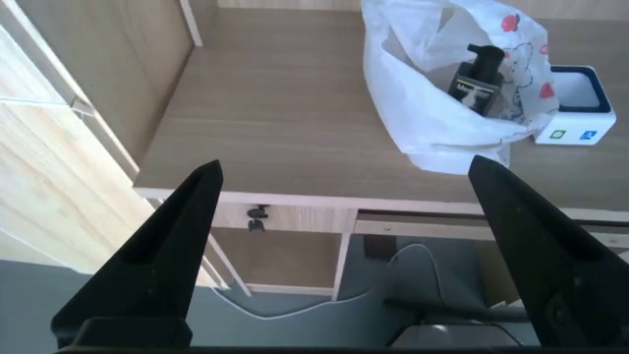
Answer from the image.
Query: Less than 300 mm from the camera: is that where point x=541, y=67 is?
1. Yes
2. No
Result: 2
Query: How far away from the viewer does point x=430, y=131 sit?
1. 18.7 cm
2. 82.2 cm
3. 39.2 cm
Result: 3
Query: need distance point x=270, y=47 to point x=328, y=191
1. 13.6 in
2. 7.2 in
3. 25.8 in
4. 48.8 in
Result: 1
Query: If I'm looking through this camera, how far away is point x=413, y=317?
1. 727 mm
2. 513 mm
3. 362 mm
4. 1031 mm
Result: 4
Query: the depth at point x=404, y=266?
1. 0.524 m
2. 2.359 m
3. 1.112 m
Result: 3
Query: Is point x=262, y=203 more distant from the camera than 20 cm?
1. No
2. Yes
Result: 2
